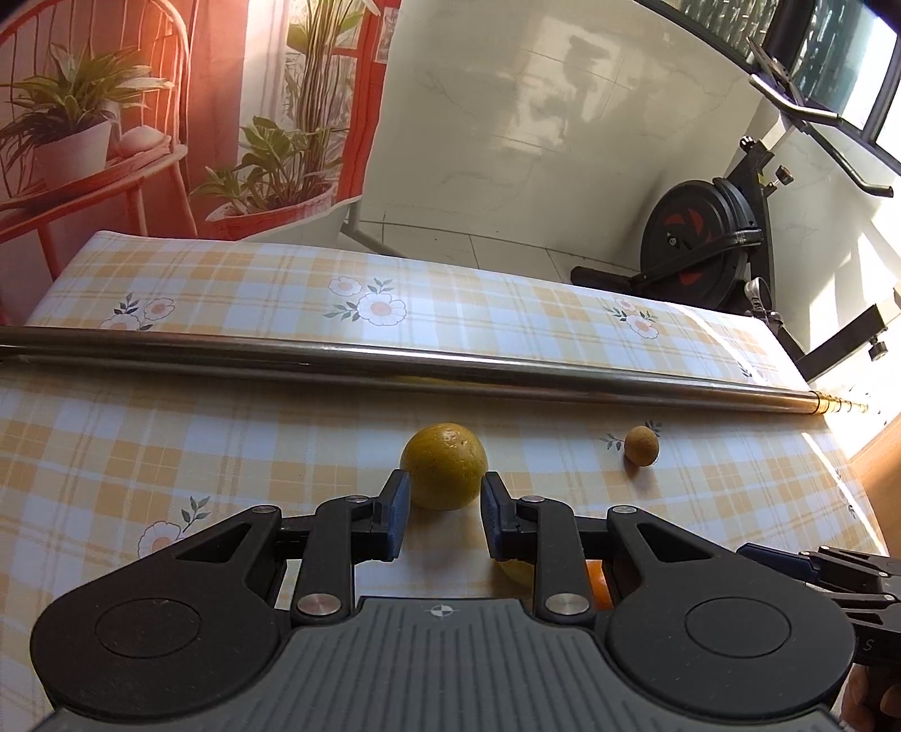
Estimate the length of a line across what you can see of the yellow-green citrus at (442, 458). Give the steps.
True span ≈ 4.5 cm
Edges: (431, 425), (459, 508)
Apparent span = sqrt((459 - 431)^2 + (508 - 425)^2) = 88 px
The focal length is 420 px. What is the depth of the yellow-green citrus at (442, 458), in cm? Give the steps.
Depth = focal length * true span / apparent span = 420 * 4.5 / 88 = 21.5 cm
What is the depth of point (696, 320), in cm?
45.3
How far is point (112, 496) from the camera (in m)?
0.174
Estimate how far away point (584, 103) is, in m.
1.045
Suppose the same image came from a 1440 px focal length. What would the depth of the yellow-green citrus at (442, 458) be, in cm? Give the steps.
Depth = focal length * true span / apparent span = 1440 * 4.5 / 88 = 73.6 cm
